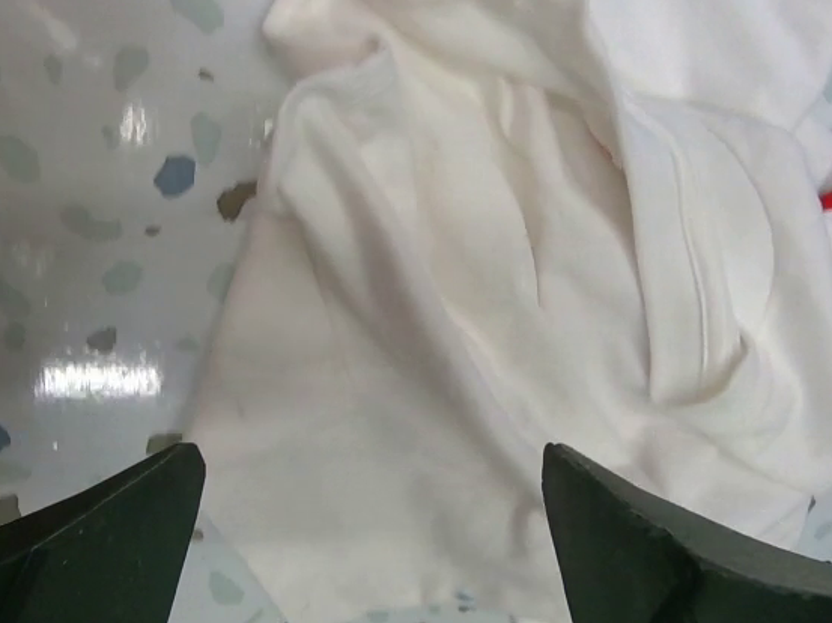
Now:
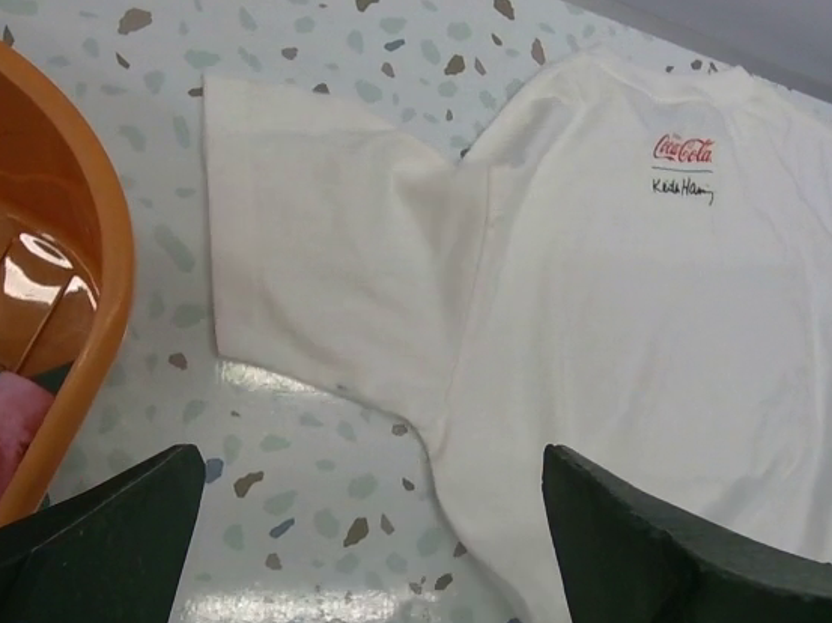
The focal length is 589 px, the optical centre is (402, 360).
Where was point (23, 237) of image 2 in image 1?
out of view
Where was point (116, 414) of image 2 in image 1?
out of view
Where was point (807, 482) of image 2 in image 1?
out of view
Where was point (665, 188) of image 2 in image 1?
out of view
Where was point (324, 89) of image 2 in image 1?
out of view
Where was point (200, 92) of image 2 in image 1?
out of view
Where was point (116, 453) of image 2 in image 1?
[8, 142]
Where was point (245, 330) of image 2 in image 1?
out of view
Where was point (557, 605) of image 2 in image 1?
[700, 391]
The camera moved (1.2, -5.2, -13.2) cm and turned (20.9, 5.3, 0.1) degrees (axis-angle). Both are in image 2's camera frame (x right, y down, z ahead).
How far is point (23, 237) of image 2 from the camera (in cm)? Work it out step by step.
In image 1: out of view, so can't triangulate
Depth ~ 29.2 cm
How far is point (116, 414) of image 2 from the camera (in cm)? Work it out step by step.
In image 1: out of view, so can't triangulate
Depth ~ 32.1 cm
